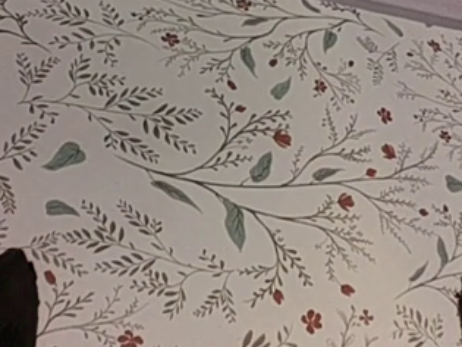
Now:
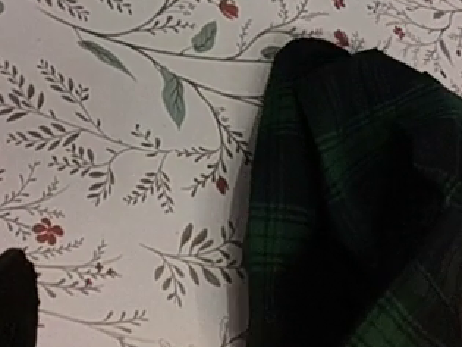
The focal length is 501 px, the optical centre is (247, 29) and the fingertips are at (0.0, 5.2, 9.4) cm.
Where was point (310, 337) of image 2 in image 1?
out of view
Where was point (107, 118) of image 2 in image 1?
[178, 246]
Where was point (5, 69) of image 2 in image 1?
[90, 210]
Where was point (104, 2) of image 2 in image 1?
[172, 144]
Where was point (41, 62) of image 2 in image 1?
[120, 202]
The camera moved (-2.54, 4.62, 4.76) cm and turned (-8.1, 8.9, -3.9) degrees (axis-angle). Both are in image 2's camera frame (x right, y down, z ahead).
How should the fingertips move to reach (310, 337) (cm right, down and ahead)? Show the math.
Match in image 1: out of view, so can't triangulate
Depth ~ 23.2 cm
Right of the camera ~ 3.3 cm
Down from the camera ~ 16.4 cm
Offset = (right, down, depth) - fingertips = (3.3, 16.4, 23.2) - (0.0, 5.2, 9.4) = (3.3, 11.2, 13.8) cm
Between the fingers? no
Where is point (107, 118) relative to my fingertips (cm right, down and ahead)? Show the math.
Match in image 1: (178, 246)
Lens distortion: too large to triangulate
Depth ~ 27.5 cm
Right of the camera ~ -8.0 cm
Down from the camera ~ 5.0 cm
Offset = (right, down, depth) - fingertips = (-8.0, 5.0, 27.5) - (0.0, 5.2, 9.4) = (-8.0, -0.2, 18.1) cm
Between the fingers? no
